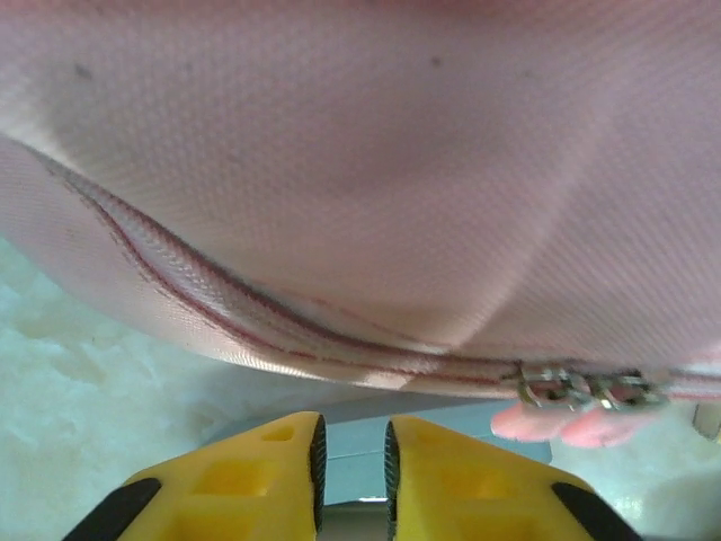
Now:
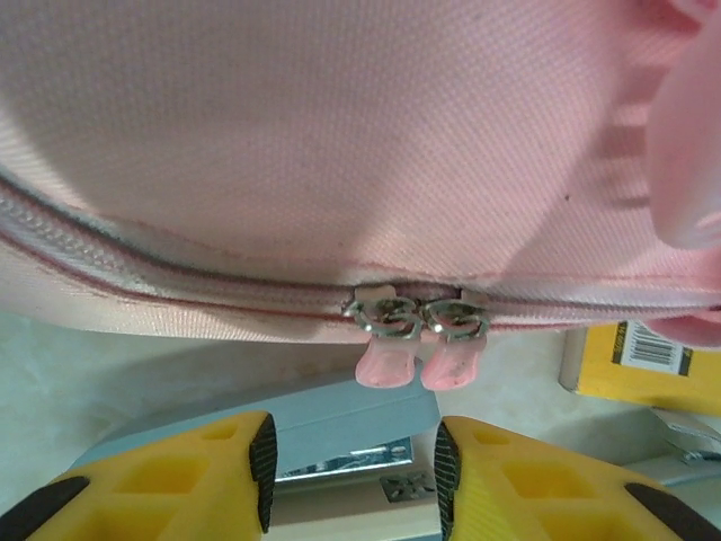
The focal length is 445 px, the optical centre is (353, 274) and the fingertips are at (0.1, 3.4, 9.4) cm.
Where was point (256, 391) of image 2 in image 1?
[352, 405]
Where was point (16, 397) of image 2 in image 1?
[134, 389]
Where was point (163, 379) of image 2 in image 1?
[264, 384]
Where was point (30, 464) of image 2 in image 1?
[143, 452]
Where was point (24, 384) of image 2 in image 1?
[140, 378]
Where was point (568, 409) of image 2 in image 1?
[703, 457]
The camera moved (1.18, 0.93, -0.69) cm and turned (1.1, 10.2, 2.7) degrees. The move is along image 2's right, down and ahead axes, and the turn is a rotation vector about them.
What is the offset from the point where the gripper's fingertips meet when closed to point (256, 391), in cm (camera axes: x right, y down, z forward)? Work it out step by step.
Same point in image 1: (352, 405)
Lens distortion: small
Without the rotation = (352, 405) rotated by (-1.1, -10.2, -2.7) degrees = (278, 418)
Parallax in y = 418 − 391 = 27 px
Pixels from centre = 418 − 274 = 144 px
Depth = (focal length × move down − pixels from centre × move ahead) / parallax = (445 × 0.93 − 144 × (-0.69)) / 27 = (413.85 − (-99.36)) / 27 = 513.21 / 27 = 19.0 cm
Right of the camera = (x − centre x) × depth / focal length = (256 − 353) × 19.0 / 445 = -4.1 cm
Down from the camera = (y − centre y) × depth / focal length = (391 − 274) × 19.0 / 445 = 5.0 cm
From the fingertips = (right, down, depth) − fingertips = (-4.1, 5.0, 19.0) − (0.1, 3.4, 9.4) = (-4.2, 1.6, 9.6) cm
Between the fingers? no
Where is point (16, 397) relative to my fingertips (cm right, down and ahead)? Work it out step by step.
Same point in image 1: (134, 389)
Lens distortion: small
Without the rotation = (134, 389) rotated by (-1.1, -10.2, -2.7) degrees = (30, 425)
Parallax in y = 425 − 397 = 28 px
Pixels from centre = 425 − 274 = 151 px
Depth = (focal length × move down − pixels from centre × move ahead) / parallax = (445 × 0.93 − 151 × (-0.69)) / 28 = (413.85 − (-104.19)) / 28 = 518.04 / 28 = 18.5 cm
Right of the camera ≈ -14.2 cm
Down from the camera ≈ 5.2 cm
From the fingertips = (right, down, depth) − fingertips = (-14.2, 5.2, 18.5) − (0.1, 3.4, 9.4) = (-14.3, 1.8, 9.1) cm
Between the fingers? no
